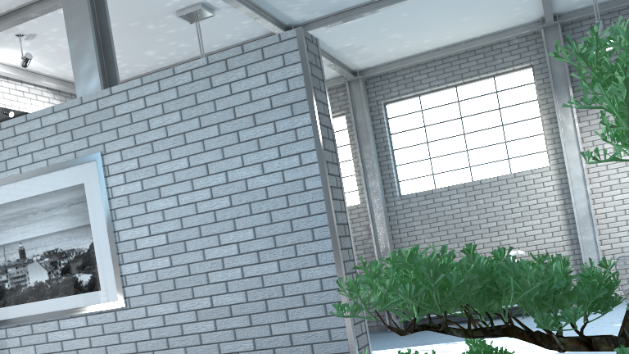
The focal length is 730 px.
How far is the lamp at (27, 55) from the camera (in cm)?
751.0
